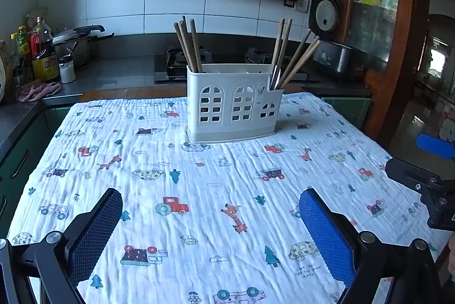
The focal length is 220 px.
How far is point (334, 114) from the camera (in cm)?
60.6
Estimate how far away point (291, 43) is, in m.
1.287
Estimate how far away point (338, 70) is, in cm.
99.0
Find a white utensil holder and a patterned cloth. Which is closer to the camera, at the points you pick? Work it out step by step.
White utensil holder: pixel (231, 104), depth ~ 40.7 cm
Patterned cloth: pixel (211, 267), depth ~ 21.9 cm
Comparison: 21.9 < 40.7
Closer: patterned cloth
